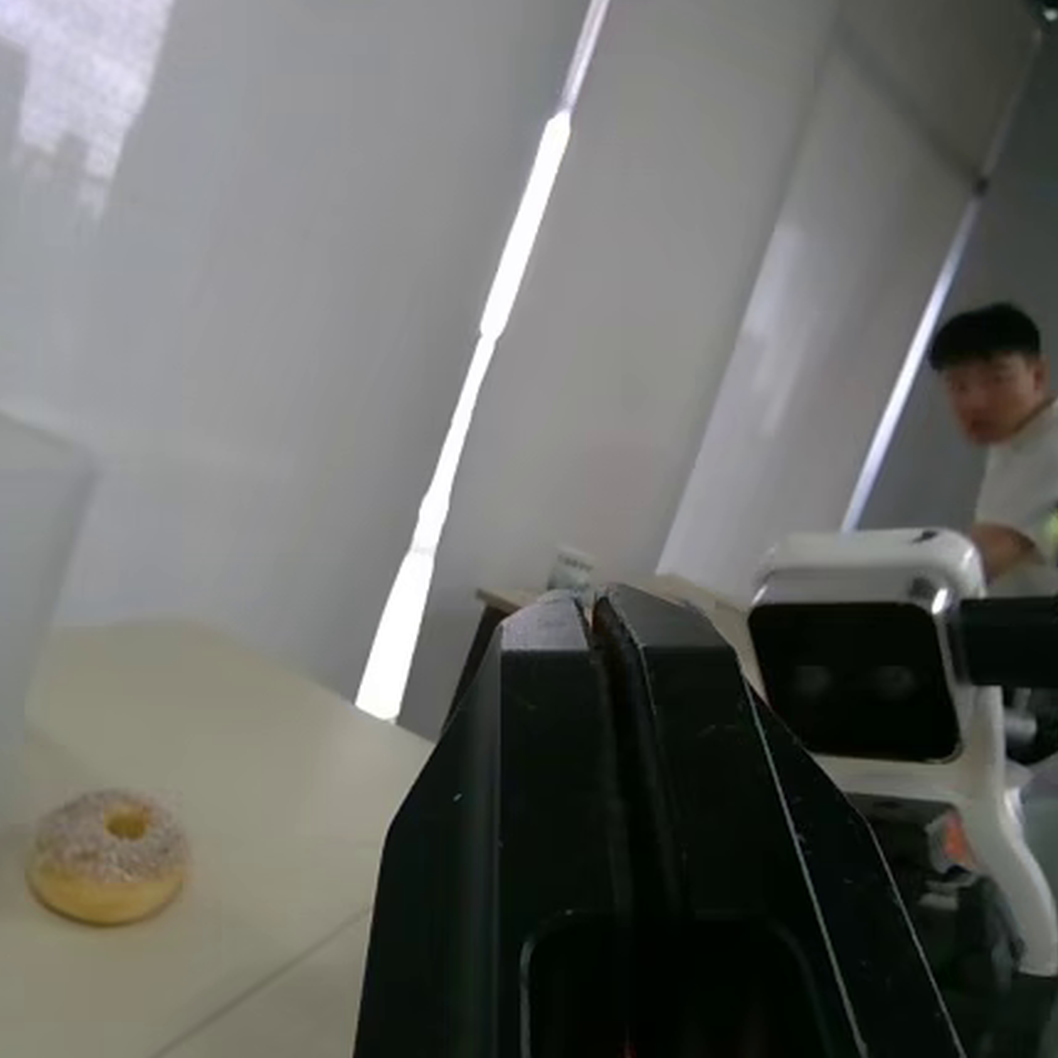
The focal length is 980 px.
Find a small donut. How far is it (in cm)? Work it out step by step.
Position in the image: (104, 857)
Edges: (28, 858), (188, 858)
Size in pixels = 188 - 28 = 160 px
Actual size: about 7.6 cm
Distance = focal length * actual size / size in pixels = 980 * 7.6 / 160 = 46.5 cm
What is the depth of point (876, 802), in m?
0.219
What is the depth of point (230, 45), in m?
0.896
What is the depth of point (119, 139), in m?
0.848
